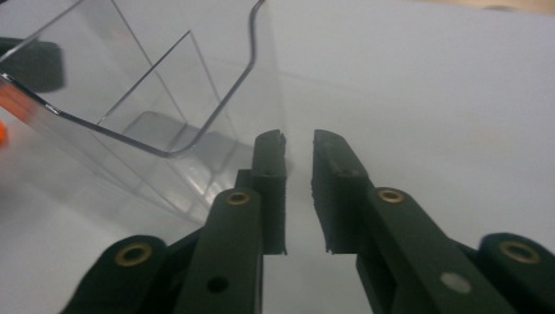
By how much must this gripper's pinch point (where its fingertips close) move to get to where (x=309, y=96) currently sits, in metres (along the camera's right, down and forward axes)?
(0.014, -0.050, 0.090)

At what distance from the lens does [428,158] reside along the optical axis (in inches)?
6.39

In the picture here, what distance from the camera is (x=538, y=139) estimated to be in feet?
0.525

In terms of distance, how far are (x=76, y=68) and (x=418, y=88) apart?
0.674 ft

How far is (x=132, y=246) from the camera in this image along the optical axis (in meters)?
0.062

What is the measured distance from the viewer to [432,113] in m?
0.180

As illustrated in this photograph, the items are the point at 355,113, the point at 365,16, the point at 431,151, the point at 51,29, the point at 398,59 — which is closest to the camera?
the point at 51,29

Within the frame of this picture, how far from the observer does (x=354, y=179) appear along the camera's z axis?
0.078m

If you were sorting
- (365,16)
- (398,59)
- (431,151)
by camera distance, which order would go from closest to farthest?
(431,151) < (398,59) < (365,16)

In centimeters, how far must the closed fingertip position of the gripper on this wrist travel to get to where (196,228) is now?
7.7

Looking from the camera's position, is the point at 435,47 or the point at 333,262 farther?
the point at 435,47

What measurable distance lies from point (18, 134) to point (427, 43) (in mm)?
326

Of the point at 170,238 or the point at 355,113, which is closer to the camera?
the point at 170,238

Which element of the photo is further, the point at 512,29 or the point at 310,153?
the point at 512,29

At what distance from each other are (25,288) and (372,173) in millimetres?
199

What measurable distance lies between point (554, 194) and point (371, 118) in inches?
3.90

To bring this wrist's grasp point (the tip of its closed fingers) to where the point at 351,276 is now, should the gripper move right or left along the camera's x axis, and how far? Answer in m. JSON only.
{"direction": "right", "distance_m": 0.026}

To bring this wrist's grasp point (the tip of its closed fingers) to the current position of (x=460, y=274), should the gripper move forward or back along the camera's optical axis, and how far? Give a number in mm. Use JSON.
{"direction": "back", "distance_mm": 62}

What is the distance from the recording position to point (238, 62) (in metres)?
0.235

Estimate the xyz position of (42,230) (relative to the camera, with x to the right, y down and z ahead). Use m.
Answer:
(-0.141, 0.045, 0.170)

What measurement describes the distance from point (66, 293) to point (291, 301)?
11.7 cm

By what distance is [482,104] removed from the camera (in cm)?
17.9

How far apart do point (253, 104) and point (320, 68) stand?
13.1cm

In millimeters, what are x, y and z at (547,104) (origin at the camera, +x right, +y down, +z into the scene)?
(165, -32, 172)

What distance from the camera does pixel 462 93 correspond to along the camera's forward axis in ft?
0.610

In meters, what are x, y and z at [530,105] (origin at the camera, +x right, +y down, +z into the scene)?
(0.156, -0.032, 0.174)

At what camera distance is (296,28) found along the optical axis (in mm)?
252
